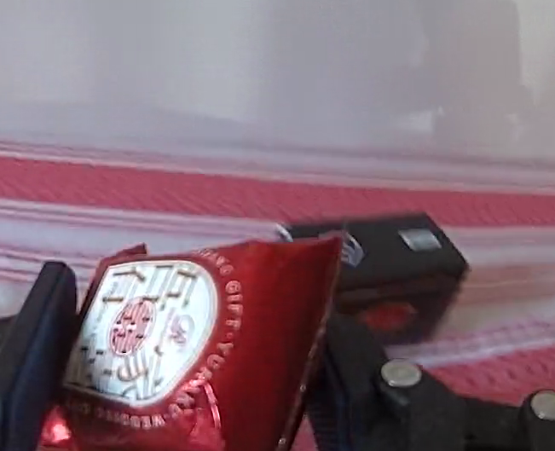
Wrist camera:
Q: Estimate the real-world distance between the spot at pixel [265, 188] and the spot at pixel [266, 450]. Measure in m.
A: Approximately 0.310 m.
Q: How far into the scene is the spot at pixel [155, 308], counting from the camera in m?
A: That's 0.102 m.
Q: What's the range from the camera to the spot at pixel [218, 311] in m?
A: The spot at pixel [218, 311] sits about 0.098 m away.
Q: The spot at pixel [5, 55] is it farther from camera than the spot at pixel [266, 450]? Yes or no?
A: Yes.
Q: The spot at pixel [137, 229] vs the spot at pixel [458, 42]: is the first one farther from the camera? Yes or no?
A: No.
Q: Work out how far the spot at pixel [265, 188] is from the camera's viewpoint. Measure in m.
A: Roughly 0.392 m.
